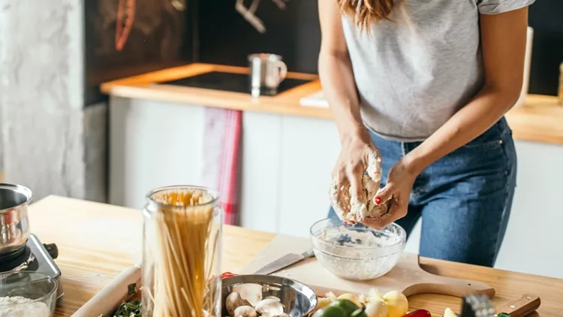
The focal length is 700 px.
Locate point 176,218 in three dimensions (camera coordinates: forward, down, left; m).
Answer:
(0.82, 0.07, 0.12)

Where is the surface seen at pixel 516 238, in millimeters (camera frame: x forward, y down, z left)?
(2129, 243, -713)

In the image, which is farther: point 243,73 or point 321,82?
point 243,73

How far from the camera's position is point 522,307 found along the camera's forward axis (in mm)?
1052

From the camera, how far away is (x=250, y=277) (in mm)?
1056

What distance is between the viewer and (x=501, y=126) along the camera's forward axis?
4.91 ft

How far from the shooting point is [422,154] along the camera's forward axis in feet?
4.32

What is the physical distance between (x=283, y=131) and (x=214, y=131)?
24cm

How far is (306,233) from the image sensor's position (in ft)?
7.55

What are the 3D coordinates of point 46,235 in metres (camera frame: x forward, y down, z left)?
(1.32, 0.15, 0.44)

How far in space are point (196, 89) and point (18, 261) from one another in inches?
56.6

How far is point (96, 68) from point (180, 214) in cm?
167

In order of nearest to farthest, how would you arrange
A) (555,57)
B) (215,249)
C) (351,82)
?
(215,249), (351,82), (555,57)

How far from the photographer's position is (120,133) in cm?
247

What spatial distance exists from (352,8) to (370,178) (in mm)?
341

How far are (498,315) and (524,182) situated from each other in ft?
3.79

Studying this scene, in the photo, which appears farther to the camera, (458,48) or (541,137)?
(541,137)

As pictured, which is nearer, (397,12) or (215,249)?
(215,249)

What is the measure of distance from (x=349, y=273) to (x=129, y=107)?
1.48 m

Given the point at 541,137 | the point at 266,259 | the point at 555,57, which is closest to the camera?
the point at 266,259

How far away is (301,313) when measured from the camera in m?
0.99

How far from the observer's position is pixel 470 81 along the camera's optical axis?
1.42 meters

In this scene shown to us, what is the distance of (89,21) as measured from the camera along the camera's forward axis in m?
2.28
